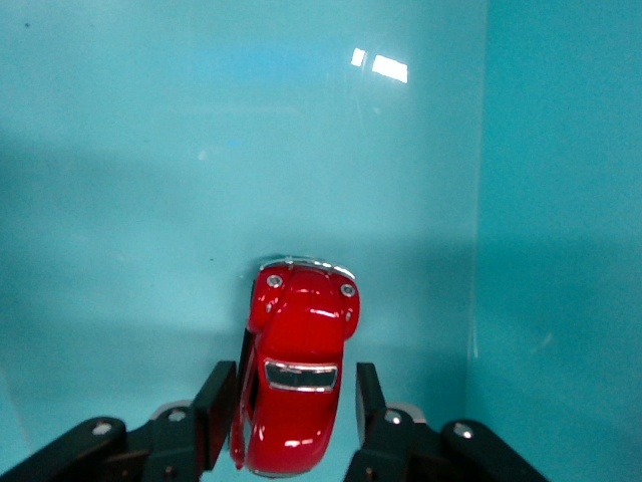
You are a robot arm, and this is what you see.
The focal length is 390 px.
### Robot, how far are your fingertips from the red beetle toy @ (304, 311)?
36 mm.

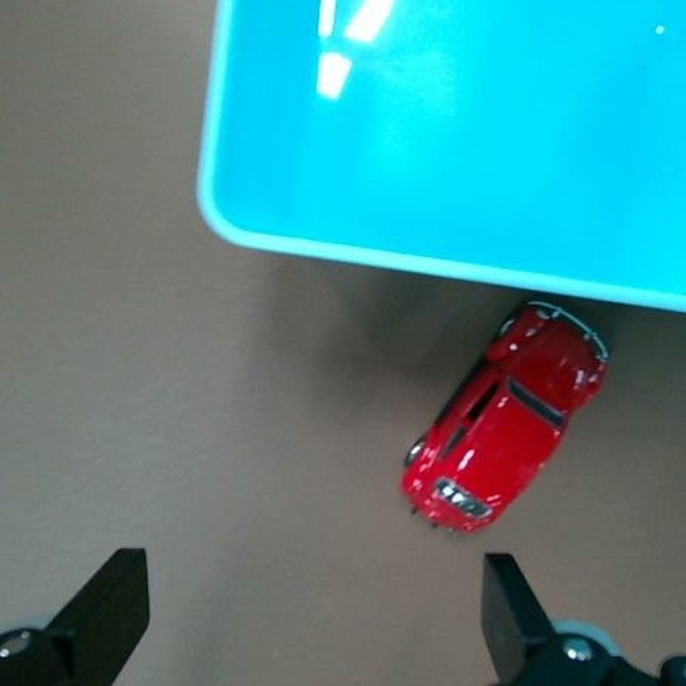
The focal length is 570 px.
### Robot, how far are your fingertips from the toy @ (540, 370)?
126 mm.

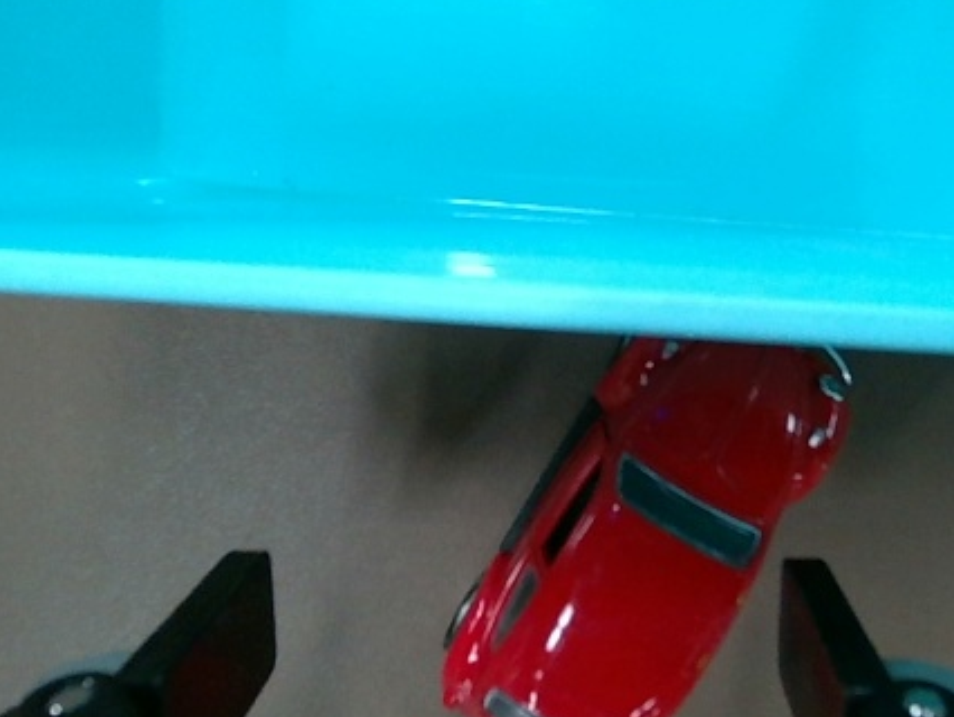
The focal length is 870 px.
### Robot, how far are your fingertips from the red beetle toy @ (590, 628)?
14 mm.

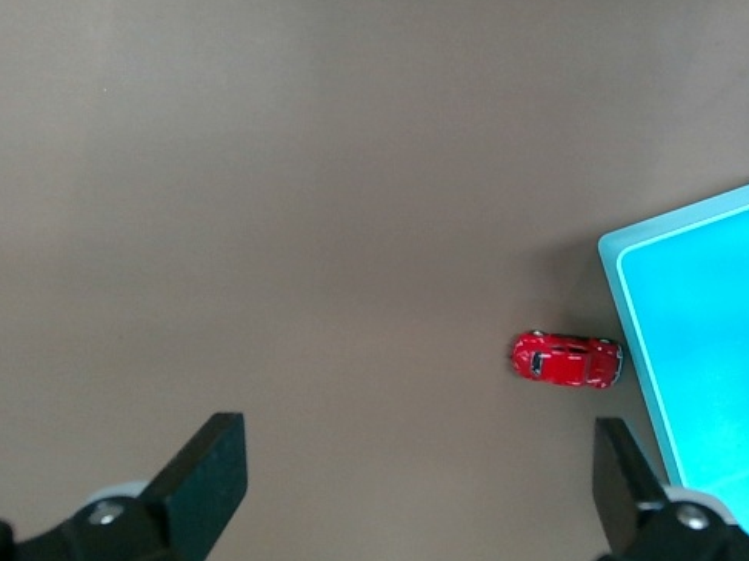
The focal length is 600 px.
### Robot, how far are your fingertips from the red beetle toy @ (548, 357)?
424 mm.

